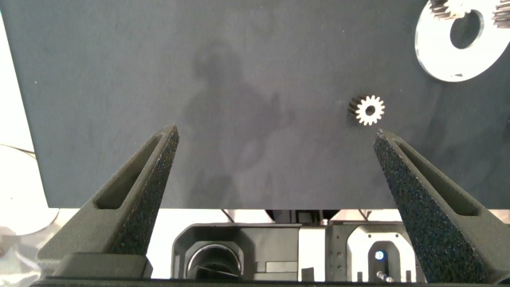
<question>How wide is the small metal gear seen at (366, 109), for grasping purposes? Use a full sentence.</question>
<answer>For the small metal gear seen at (366, 109), the width is 44 mm.</answer>
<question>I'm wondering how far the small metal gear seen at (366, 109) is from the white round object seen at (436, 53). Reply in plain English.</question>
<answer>Straight-line distance, the white round object seen at (436, 53) to the small metal gear seen at (366, 109): 122 mm.</answer>
